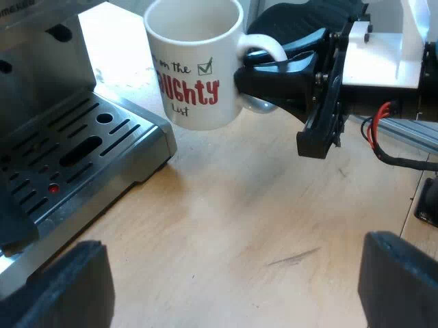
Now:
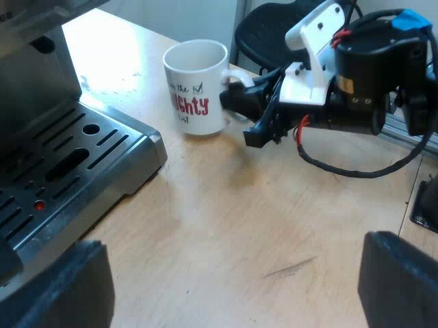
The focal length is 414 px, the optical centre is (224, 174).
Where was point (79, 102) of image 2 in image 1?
[94, 93]
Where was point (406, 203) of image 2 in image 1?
[411, 199]
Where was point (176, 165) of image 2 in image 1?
[185, 156]
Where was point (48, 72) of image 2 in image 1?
[64, 62]
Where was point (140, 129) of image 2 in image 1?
[151, 119]
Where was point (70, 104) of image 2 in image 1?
[85, 93]
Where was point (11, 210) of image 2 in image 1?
[27, 192]
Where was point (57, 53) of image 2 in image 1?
[73, 43]
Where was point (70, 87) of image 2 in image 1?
[85, 77]
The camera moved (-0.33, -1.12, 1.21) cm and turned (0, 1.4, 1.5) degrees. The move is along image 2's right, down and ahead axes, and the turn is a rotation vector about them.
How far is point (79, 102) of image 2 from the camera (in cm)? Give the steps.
In image 1: (94, 93)
Lens distortion: small
Without the rotation = (94, 93) rotated by (0, -1.4, -1.5) degrees = (81, 96)
Parallax in y = 96 - 102 = -6 px, too small to triangulate
Depth by eye ≈ 50.9 cm
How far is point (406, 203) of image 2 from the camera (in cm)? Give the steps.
In image 1: (411, 199)
Lens distortion: small
Without the rotation = (411, 199) rotated by (0, -1.4, -1.5) degrees = (400, 194)
Parallax in y = 194 - 203 = -9 px, too small to triangulate
Depth by eye ≈ 53.4 cm
